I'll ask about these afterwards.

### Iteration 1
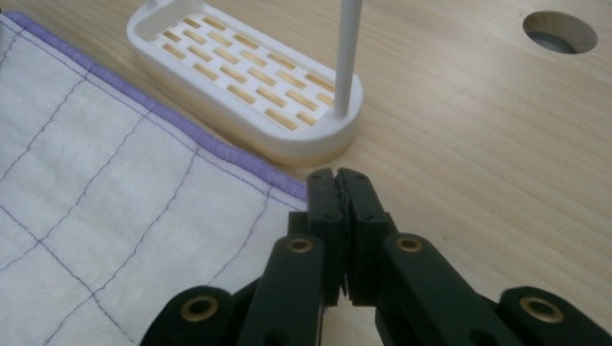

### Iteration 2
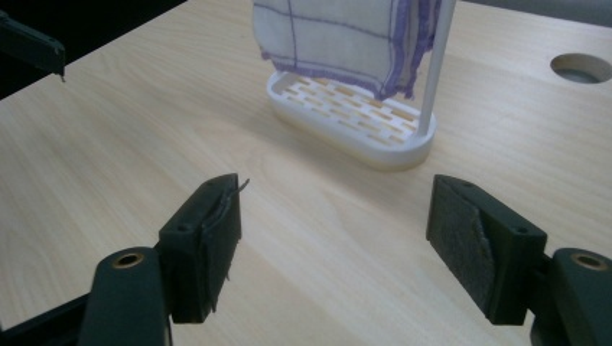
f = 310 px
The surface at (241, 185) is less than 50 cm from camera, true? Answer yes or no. yes
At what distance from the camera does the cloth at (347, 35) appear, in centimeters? Around 20.1 cm.
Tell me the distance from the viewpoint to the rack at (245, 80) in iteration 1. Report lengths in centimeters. 19.3 cm.
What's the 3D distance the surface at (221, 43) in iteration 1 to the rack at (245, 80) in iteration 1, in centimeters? That's roughly 3.9 cm.
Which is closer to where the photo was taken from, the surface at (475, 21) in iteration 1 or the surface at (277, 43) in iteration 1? The surface at (277, 43) in iteration 1 is in front.
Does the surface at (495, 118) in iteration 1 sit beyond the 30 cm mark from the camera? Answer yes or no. no
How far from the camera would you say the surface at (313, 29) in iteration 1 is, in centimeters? 23.4 cm.
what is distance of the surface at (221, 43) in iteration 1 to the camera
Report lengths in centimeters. Roughly 21.0 cm from the viewpoint.
